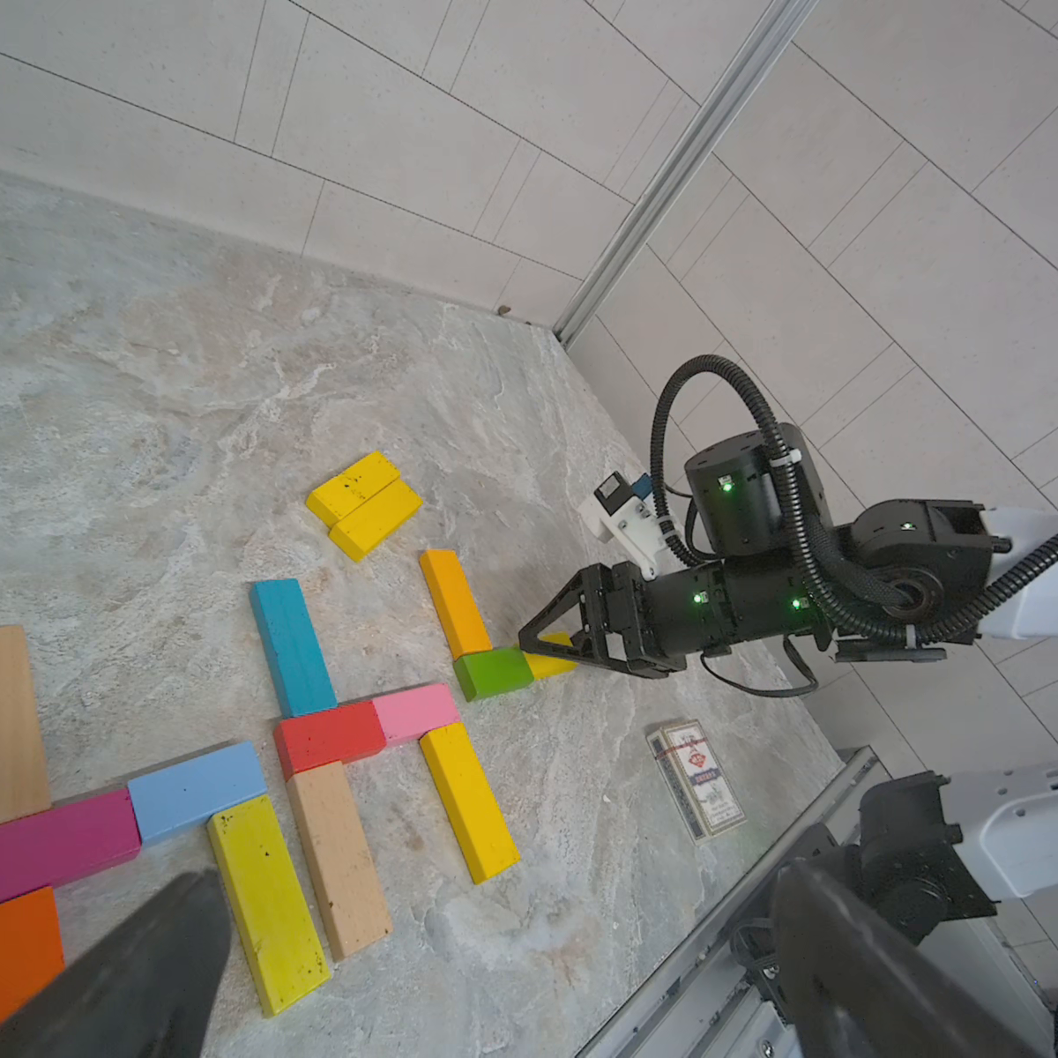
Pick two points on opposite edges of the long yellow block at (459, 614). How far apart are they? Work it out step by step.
Physical size: about 8.7 cm
Endpoints: (435, 549), (473, 653)
Apparent size = sqrt((473 - 435)^2 + (653 - 549)^2) = 111 px
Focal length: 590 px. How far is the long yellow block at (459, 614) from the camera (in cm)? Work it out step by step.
Distance from the camera = focal length * physical size / apparent size = 590 * 8.7 / 111 = 46.2 cm
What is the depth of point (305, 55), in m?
0.527
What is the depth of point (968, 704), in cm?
66.3
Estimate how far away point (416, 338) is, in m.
0.688
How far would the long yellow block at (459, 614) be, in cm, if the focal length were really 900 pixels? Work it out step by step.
Distance from the camera = focal length * physical size / apparent size = 900 * 8.7 / 111 = 70.5 cm
